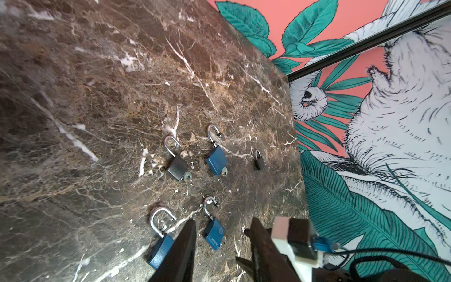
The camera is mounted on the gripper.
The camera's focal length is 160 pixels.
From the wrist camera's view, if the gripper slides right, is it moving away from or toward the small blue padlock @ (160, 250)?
away from
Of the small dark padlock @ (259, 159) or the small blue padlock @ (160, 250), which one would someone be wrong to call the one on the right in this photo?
the small blue padlock
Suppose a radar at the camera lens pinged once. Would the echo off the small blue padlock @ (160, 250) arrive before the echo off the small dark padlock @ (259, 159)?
yes
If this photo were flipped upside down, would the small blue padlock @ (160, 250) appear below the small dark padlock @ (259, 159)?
no
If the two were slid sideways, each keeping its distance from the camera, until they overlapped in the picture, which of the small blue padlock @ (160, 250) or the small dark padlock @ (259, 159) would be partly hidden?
the small dark padlock
